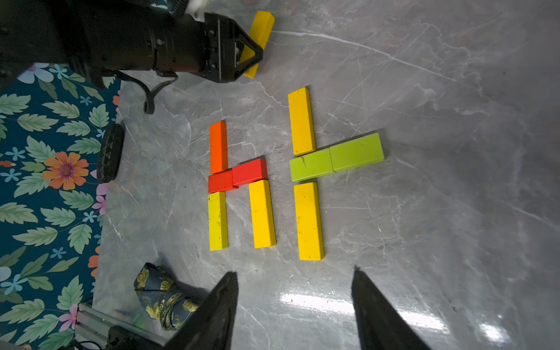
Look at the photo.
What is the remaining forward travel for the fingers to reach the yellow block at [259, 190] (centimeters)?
19 centimeters
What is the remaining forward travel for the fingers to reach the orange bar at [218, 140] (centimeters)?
28 centimeters
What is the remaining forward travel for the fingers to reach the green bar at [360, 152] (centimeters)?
16 centimeters
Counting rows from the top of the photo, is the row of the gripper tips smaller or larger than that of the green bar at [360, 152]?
larger
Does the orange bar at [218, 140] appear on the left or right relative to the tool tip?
left
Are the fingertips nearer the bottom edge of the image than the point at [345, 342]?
nope
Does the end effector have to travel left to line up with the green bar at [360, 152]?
nope
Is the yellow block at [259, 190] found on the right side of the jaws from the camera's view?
nope
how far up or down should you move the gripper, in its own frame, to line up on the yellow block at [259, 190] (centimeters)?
7 centimeters down
